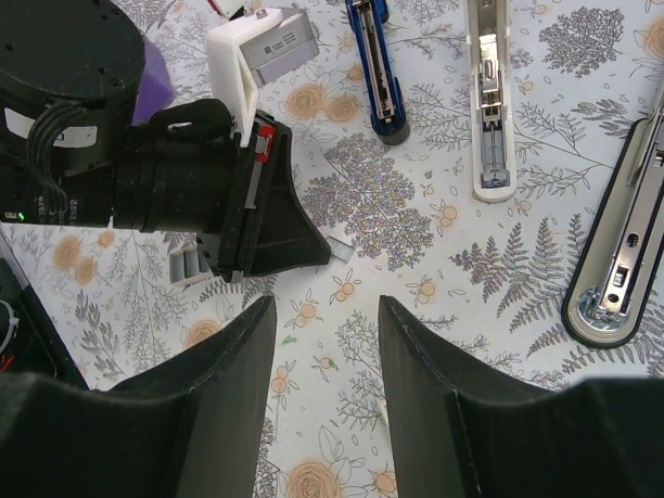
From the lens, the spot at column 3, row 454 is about 0.03 meters away.
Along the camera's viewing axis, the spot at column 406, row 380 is 0.10 meters out.
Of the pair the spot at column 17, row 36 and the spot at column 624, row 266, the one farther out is the spot at column 624, row 266.
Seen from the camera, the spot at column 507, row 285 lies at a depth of 0.29 meters.
